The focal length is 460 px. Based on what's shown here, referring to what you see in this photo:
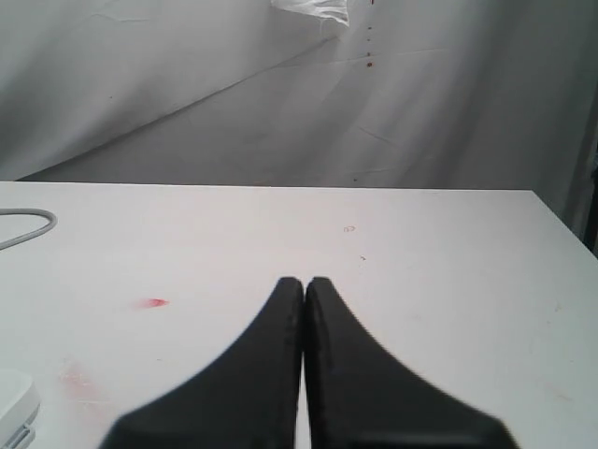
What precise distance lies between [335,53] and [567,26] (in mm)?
429

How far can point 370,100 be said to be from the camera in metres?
0.94

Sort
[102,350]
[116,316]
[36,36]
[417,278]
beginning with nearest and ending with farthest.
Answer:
[102,350]
[116,316]
[417,278]
[36,36]

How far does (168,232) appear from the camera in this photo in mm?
583

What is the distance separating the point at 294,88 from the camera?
3.028 ft

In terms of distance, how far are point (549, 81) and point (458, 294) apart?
63.7cm

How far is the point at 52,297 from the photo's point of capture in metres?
0.46

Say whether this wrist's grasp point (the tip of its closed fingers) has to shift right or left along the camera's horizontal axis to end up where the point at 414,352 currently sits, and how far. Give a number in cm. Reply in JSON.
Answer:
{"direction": "right", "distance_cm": 9.8}

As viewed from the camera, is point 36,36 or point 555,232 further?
point 36,36

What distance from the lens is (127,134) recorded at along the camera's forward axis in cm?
96.5

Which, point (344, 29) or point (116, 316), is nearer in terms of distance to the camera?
point (116, 316)

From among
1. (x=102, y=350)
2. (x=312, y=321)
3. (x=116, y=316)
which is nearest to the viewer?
(x=312, y=321)

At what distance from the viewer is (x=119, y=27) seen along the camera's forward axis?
866mm

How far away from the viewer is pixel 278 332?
0.09 metres

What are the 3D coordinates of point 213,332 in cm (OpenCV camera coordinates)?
(-7.7, 11.5, 41.6)

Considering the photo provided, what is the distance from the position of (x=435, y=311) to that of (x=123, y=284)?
12.43 inches

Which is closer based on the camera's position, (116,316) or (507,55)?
(116,316)

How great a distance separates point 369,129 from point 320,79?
0.485 feet

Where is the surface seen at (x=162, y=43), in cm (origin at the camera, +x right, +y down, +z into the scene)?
(-25.8, -30.6, 87.9)

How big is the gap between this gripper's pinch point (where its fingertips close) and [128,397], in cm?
28.8

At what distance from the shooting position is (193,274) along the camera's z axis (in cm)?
49.8

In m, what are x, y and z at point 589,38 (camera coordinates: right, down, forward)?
(0.543, -0.310, 0.867)

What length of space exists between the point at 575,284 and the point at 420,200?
9.22 inches

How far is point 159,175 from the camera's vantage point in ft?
3.32

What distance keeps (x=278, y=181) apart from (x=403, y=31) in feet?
1.29

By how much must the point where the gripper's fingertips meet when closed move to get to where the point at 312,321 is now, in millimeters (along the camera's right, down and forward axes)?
(1, -10, -26)

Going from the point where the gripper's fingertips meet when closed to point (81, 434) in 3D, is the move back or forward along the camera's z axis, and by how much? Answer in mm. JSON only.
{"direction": "forward", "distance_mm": 203}
